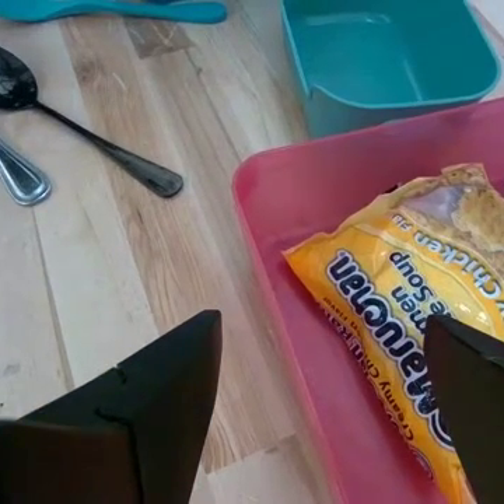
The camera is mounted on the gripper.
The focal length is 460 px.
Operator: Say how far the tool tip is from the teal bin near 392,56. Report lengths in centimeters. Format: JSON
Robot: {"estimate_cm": 27.6}
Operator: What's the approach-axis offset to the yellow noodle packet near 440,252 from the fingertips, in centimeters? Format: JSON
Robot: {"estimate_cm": 10.1}
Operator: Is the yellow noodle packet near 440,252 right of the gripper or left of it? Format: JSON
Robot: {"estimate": "right"}
